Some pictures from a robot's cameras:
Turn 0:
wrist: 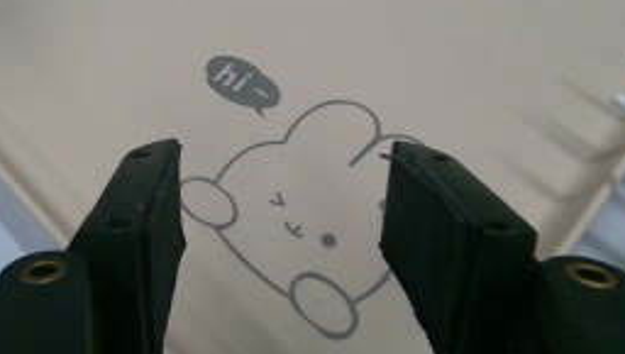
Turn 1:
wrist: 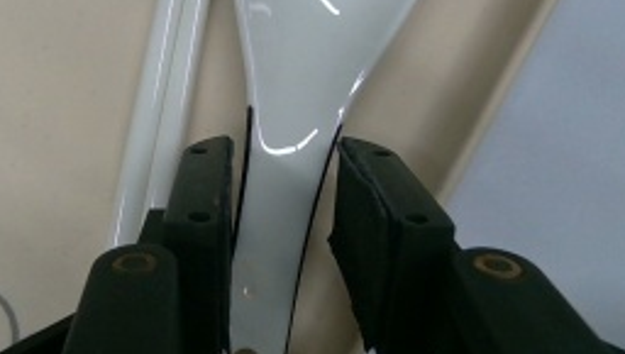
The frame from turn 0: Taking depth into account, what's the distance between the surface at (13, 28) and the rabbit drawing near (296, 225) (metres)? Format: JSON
{"estimate_m": 0.140}

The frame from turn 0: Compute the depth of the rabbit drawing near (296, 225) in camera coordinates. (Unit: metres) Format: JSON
{"estimate_m": 0.163}

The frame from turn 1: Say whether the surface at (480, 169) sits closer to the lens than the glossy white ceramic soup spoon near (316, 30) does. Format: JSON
{"estimate": false}

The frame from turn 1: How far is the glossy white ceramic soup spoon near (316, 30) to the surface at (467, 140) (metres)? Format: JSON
{"estimate_m": 0.046}

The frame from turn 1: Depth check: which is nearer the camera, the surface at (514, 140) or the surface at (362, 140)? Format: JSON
{"estimate": "surface at (362, 140)"}

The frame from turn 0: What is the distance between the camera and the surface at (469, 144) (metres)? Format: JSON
{"estimate_m": 0.185}

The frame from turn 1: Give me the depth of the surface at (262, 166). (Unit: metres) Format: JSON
{"estimate_m": 0.096}

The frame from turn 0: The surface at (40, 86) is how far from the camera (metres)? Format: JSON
{"estimate_m": 0.182}

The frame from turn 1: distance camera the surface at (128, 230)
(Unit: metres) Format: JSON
{"estimate_m": 0.112}

